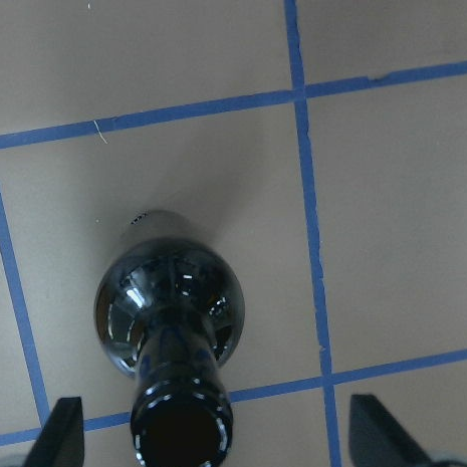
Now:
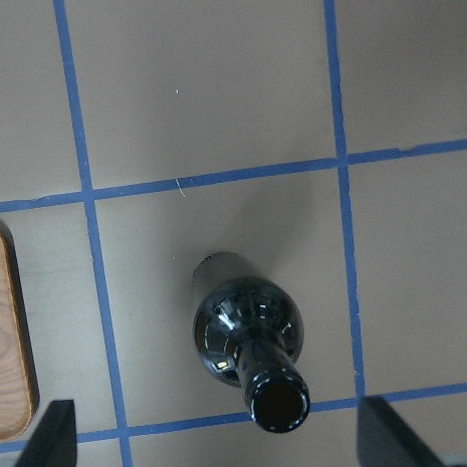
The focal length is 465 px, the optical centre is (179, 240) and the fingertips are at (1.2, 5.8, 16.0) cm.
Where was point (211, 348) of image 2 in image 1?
[116, 338]
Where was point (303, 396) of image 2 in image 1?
[220, 421]
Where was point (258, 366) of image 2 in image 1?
[160, 369]
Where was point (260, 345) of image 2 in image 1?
[174, 333]
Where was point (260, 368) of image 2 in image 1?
[161, 374]
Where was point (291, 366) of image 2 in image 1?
[211, 367]
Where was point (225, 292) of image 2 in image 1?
[138, 258]
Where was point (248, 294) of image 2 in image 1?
[169, 261]
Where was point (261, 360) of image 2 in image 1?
[169, 358]
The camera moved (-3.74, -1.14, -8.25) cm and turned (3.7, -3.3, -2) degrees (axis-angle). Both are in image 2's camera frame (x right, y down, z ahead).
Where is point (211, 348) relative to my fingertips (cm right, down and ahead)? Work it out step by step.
In image 1: (116, 338)
Lens distortion: small
With the camera's turn undone = (116, 338) rotated by (-3.7, 3.3, 2) degrees = (138, 367)
Disparity in x = 138 - 211 = -73 px
Pixels from centre = 138 - 179 = -41 px
Depth = (focal length * move right - pixels from centre * move ahead) / disparity = (465 * (-3.74) - (-41) * (-8.25)) / (-73) = (-1739.1 - 338.25) / (-73) = -2077.35 / (-73) = 28.5 cm
Right of the camera = (x - centre x) * depth / focal length = (211 - 179) * 28.5 / 465 = 2.0 cm
Down from the camera = (y - centre y) * depth / focal length = (348 - 240) * 28.5 / 465 = 6.6 cm
From the fingertips = (right, down, depth) - fingertips = (2.0, 6.6, 28.5) - (1.2, 5.8, 16.0) = (0.8, 0.8, 12.5) cm
Would the fingertips close on that exact spot? no
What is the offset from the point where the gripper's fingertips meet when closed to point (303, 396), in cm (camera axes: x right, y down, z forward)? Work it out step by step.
In image 1: (220, 421)
Lens distortion: small
With the camera's turn undone = (220, 421) rotated by (-3.7, 3.3, 2) degrees = (242, 460)
Disparity in y = 460 - 396 = 64 px
Pixels from centre = 460 - 240 = 220 px
Depth = (focal length * move down - pixels from centre * move ahead) / disparity = (465 * (-1.14) - 220 * (-8.25)) / 64 = (-530.1 - (-1815)) / 64 = 1284.9 / 64 = 20.1 cm
Right of the camera = (x - centre x) * depth / focal length = (303 - 179) * 20.1 / 465 = 5.4 cm
Down from the camera = (y - centre y) * depth / focal length = (396 - 240) * 20.1 / 465 = 6.7 cm
From the fingertips = (right, down, depth) - fingertips = (5.4, 6.7, 20.1) - (1.2, 5.8, 16.0) = (4.2, 0.9, 4.1) cm
Would the fingertips close on that exact spot? no
